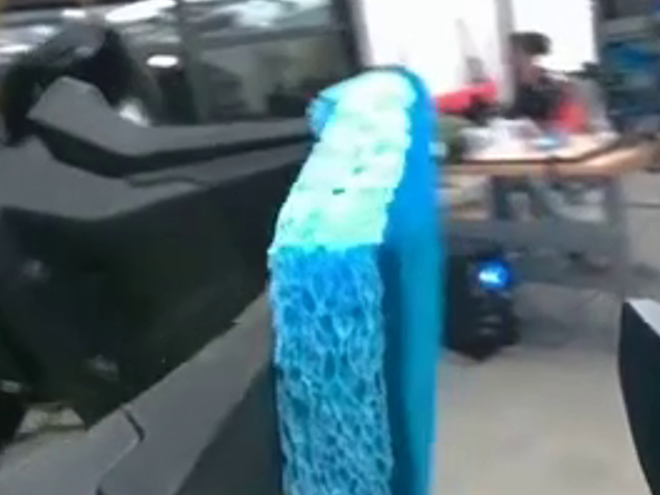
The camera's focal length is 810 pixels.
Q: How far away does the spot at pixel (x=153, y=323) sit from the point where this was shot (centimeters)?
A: Around 17 cm.
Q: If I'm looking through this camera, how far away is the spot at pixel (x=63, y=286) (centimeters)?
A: Roughly 16 cm.
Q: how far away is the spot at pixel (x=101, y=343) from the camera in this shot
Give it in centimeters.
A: About 17 cm.
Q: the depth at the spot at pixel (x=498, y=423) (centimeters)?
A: Maybe 298 cm.
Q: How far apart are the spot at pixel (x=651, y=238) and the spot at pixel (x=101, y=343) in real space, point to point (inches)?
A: They're about 162 in apart.
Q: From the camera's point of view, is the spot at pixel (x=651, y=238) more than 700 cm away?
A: no
